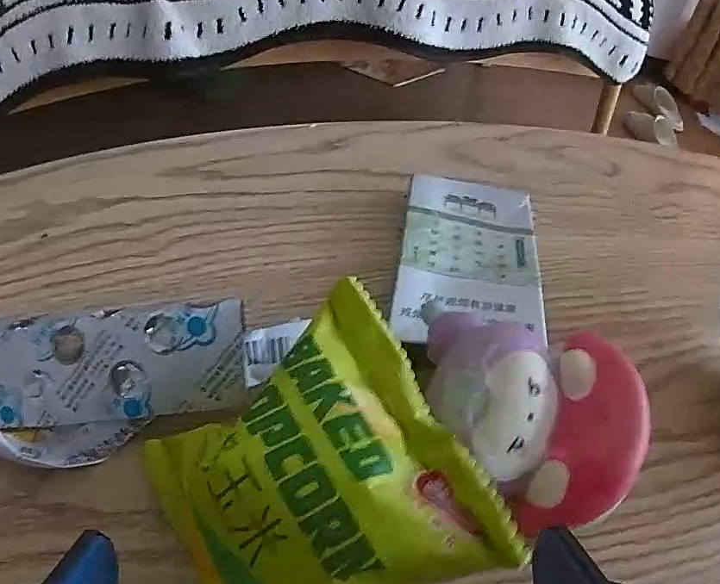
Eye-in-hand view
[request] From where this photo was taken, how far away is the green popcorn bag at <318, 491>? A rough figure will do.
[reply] 93 millimeters
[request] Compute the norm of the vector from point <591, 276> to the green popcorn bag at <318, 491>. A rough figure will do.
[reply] 184 millimeters
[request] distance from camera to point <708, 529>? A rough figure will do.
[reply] 147 millimeters
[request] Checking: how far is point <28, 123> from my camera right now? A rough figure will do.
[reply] 1011 millimeters
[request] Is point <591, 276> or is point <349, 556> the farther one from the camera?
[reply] point <591, 276>
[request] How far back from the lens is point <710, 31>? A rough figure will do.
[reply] 1539 millimeters
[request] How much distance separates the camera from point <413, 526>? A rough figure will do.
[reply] 90 millimeters
